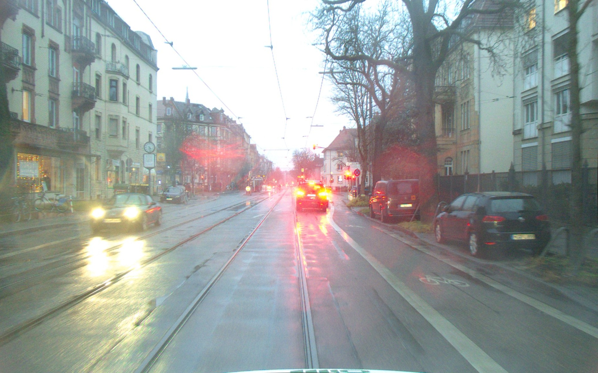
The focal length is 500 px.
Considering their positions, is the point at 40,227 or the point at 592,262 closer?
the point at 592,262

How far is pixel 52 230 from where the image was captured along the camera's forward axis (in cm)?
1821

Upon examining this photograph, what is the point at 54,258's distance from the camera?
1078 cm

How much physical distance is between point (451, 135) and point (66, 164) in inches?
1334

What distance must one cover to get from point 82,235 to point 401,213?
13.0 metres

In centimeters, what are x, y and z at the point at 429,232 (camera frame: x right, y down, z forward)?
(417, 156, 1664)

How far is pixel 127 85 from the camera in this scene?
158 feet

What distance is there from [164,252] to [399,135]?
35860 millimetres

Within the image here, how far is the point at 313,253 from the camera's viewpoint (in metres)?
11.5

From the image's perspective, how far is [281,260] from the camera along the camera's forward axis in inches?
403

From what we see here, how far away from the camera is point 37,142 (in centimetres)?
3333

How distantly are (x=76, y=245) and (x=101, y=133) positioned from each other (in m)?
34.3

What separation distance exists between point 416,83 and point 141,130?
44388 millimetres

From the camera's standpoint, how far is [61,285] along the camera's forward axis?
7.81 m

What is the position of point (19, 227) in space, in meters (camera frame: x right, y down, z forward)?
(-10.11, 1.50, 17.91)

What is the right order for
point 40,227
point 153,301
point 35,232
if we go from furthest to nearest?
point 40,227, point 35,232, point 153,301

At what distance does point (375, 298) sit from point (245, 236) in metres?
8.52

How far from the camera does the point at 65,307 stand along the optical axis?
6.46 m

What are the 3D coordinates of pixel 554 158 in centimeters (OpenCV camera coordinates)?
(1447, -136, 2907)

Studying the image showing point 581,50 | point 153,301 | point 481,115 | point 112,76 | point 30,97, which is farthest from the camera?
point 112,76

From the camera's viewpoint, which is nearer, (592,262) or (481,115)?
(592,262)

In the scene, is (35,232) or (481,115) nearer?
(35,232)

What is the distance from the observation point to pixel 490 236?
11.3 meters
